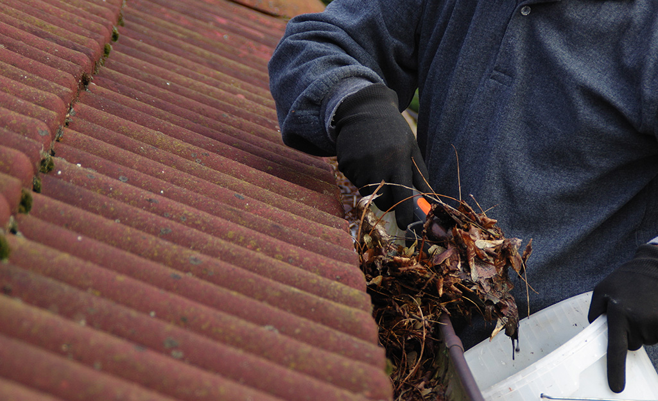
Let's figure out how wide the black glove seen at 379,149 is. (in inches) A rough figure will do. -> About 4 in.
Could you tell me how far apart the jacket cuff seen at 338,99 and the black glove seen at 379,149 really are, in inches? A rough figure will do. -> About 3 in.
